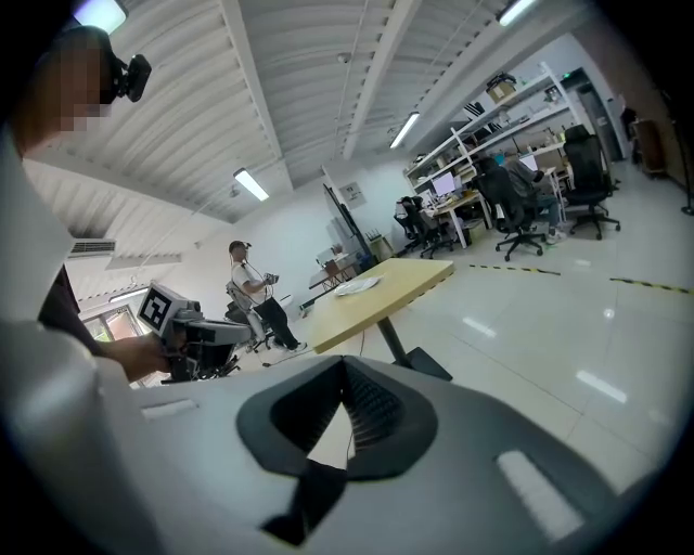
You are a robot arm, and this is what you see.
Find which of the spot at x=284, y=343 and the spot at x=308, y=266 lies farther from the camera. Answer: spot at x=308, y=266
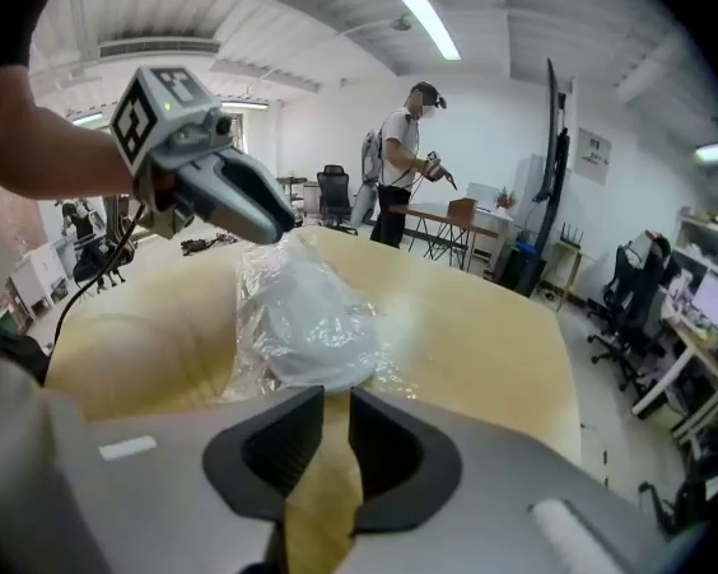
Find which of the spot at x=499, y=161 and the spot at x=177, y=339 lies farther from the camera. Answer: spot at x=499, y=161
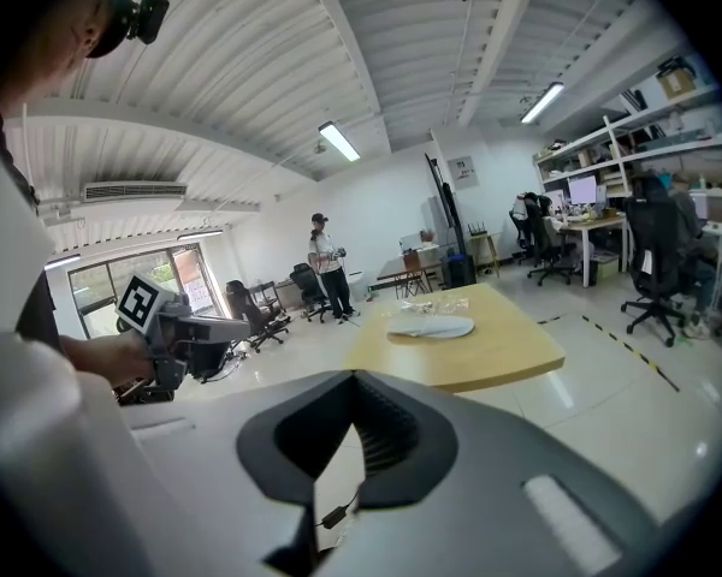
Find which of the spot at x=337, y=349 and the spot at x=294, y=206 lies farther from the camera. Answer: spot at x=294, y=206
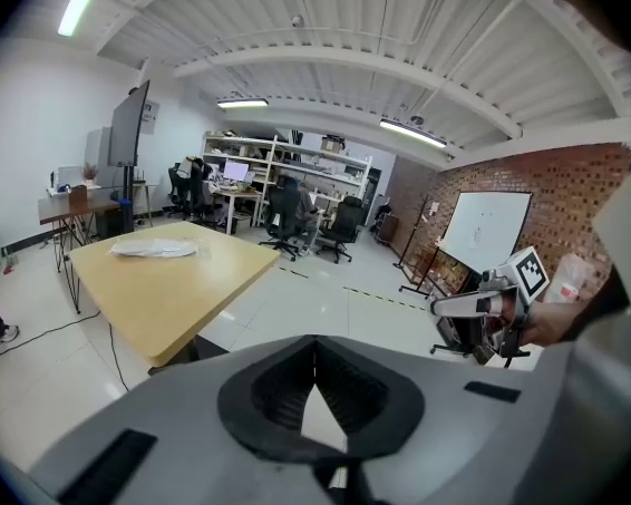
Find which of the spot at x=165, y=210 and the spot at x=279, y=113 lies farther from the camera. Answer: spot at x=279, y=113
